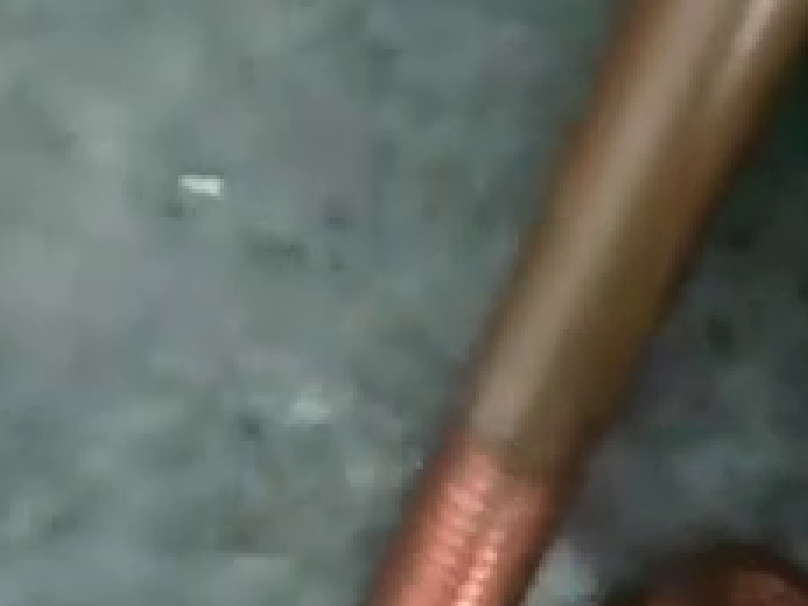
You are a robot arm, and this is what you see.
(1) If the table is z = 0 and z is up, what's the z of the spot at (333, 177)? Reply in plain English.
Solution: Measured up from the table, the spot at (333, 177) is at 0 in.
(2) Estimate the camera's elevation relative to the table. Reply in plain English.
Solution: The lens's height over the table is 4 in.
